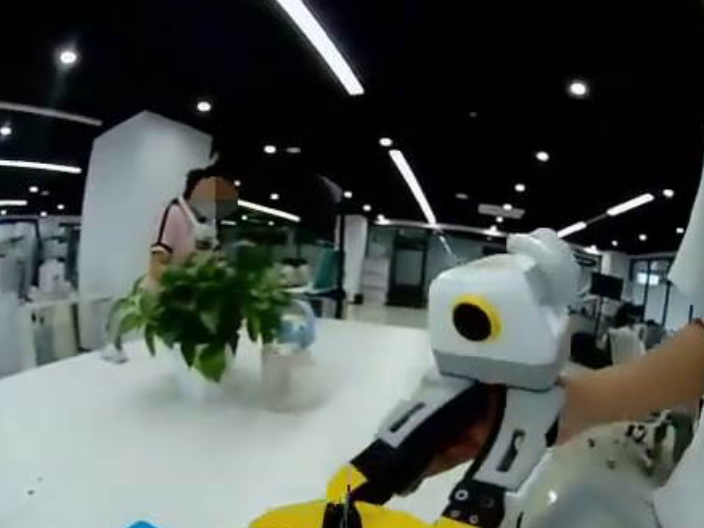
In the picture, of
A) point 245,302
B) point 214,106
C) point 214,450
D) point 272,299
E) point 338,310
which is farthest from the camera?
point 214,106

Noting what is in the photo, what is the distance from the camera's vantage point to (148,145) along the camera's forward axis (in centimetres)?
286.5

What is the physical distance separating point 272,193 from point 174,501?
5.207m

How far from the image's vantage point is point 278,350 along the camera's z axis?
2.039 feet

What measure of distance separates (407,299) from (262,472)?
5.257 m

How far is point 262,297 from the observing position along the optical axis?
0.669 metres

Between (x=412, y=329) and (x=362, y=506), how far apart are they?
5.151ft

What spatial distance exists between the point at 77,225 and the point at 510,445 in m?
5.026

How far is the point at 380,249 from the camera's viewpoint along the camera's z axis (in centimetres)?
568.4

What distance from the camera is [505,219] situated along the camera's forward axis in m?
5.462

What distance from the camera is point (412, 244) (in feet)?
18.360

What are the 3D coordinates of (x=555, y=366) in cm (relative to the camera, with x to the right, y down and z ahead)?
(10.1, 4.5, 13.9)

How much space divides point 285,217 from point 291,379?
191.82 inches

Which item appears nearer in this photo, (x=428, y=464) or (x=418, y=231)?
(x=428, y=464)

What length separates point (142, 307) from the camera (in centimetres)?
58.8

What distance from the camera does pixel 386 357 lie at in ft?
3.608

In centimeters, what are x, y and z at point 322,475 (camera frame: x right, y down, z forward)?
(-4.3, 30.6, 42.0)

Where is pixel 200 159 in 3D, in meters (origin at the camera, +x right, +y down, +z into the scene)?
(-1.699, -1.274, 3.486)

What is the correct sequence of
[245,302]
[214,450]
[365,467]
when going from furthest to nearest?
[245,302], [214,450], [365,467]

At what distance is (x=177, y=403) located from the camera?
0.604 m

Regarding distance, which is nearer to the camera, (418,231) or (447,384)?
(447,384)

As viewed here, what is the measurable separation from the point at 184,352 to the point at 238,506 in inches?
13.70

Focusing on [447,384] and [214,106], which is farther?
[214,106]
